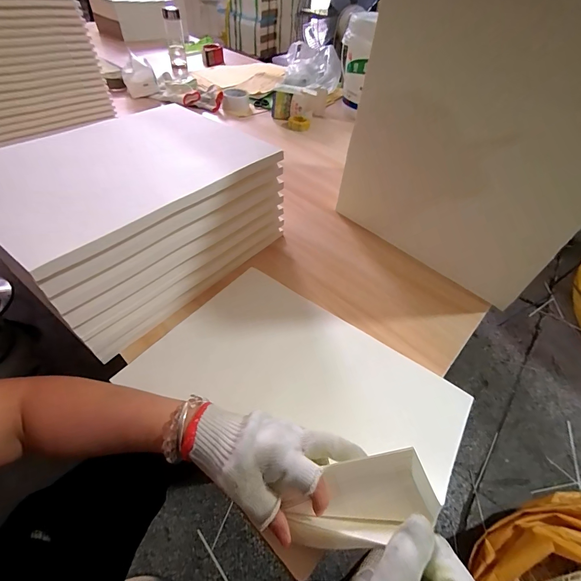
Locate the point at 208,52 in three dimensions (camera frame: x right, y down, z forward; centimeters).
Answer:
(-35.9, -103.9, 137.2)

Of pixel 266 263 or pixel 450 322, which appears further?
pixel 266 263

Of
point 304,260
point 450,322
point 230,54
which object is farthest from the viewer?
point 230,54

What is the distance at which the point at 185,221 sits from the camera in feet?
1.35

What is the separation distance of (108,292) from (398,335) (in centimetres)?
40.0

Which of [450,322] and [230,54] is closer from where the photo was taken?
[450,322]

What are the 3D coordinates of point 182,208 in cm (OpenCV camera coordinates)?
(-13.6, -10.3, 39.5)

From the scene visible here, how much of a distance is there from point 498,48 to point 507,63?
0.02 m

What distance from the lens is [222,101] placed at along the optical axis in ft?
3.33

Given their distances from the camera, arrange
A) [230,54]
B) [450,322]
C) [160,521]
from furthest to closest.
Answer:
[230,54] > [160,521] > [450,322]

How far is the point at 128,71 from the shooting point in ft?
3.29

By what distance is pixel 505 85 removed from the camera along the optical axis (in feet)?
1.31

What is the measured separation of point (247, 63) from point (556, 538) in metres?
1.94

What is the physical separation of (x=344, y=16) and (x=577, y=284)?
61.15 inches

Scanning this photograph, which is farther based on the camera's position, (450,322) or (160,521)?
(160,521)

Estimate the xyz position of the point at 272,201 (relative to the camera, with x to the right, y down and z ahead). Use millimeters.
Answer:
(-31, -152, 536)

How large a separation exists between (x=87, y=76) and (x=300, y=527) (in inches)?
40.42

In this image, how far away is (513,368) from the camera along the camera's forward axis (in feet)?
4.39

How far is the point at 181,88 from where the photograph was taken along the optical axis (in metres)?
1.03

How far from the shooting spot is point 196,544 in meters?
0.90

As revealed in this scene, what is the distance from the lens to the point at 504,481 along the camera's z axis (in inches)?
41.60

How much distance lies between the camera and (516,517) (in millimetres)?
844

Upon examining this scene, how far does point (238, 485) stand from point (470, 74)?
552mm
